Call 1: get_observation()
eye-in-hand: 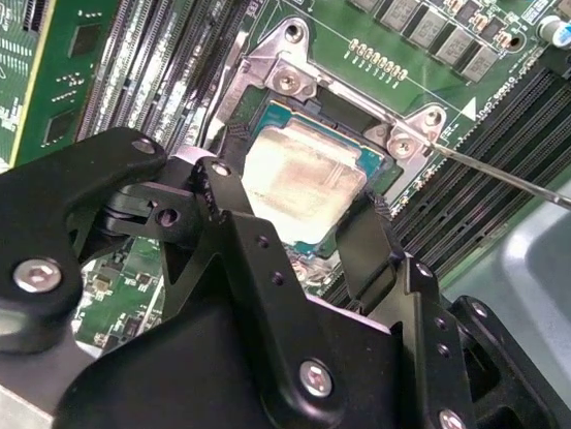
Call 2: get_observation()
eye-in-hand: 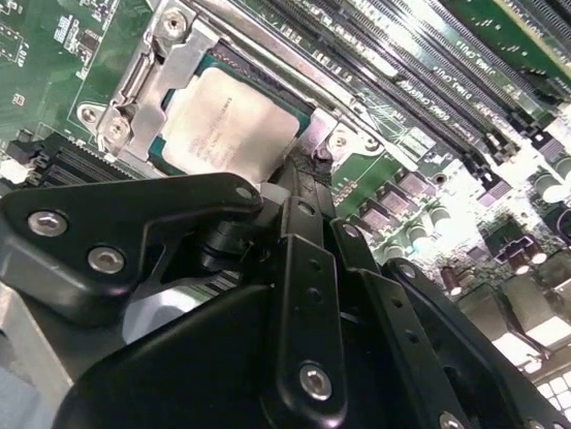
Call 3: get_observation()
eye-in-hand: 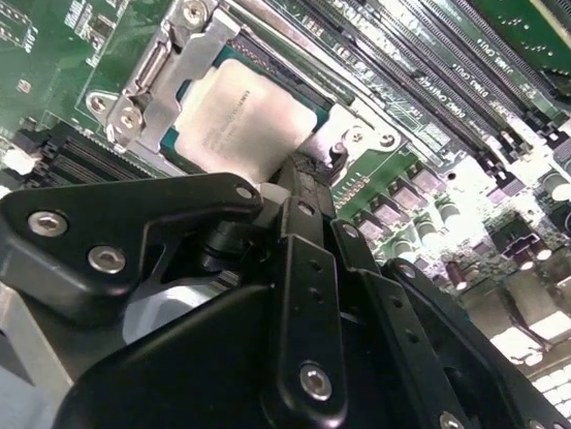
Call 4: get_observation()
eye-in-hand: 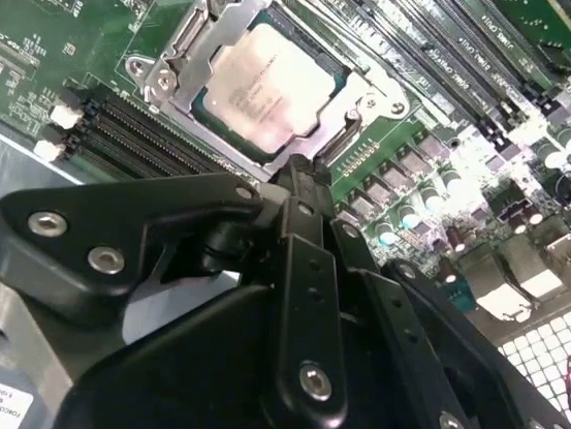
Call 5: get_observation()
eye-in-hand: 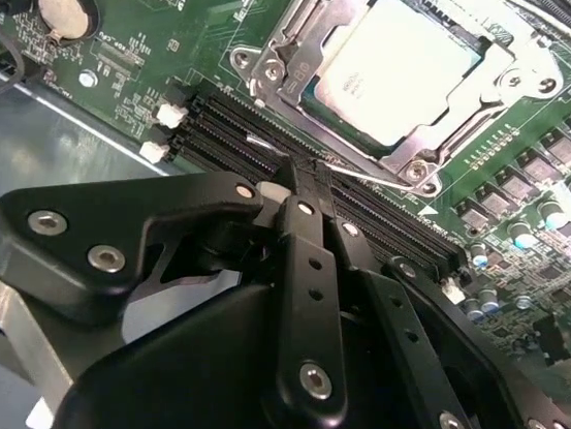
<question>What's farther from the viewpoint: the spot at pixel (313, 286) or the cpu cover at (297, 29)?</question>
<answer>cpu cover at (297, 29)</answer>
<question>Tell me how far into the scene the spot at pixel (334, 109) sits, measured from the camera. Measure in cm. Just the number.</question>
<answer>15.4</answer>
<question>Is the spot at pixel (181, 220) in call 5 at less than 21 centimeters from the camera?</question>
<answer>Yes.</answer>
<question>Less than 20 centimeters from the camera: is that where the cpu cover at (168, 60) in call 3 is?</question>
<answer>Yes.</answer>
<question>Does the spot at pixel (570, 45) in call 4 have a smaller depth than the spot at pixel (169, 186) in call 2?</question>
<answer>No.</answer>
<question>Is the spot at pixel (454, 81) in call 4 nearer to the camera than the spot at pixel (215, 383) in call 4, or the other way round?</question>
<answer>spot at pixel (215, 383) in call 4</answer>
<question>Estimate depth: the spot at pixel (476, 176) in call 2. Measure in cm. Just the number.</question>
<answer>14.6</answer>
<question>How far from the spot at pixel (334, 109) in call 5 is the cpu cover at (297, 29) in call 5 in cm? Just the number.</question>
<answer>3.1</answer>
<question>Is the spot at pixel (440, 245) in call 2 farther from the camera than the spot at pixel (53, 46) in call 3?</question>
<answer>Yes.</answer>
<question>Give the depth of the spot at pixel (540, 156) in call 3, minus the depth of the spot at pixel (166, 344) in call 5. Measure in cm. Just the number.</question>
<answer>7.7</answer>
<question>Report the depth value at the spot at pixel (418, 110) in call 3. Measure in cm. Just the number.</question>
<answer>14.5</answer>
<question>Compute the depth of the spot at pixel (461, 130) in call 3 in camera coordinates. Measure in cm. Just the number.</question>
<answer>14.8</answer>
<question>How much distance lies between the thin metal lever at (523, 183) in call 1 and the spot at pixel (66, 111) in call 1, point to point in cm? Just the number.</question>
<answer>13.3</answer>
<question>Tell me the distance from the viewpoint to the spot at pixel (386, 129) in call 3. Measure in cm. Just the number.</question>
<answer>15.2</answer>
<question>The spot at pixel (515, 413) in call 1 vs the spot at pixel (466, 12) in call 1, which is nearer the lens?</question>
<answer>spot at pixel (515, 413) in call 1</answer>
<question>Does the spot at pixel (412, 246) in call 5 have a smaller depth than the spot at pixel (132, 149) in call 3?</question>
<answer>No.</answer>
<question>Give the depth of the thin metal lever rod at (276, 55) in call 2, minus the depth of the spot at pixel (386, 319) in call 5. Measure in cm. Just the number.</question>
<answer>5.0</answer>
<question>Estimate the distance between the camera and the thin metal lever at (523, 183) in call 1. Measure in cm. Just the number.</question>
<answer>10.7</answer>
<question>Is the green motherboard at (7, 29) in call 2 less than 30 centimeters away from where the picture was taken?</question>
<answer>Yes.</answer>
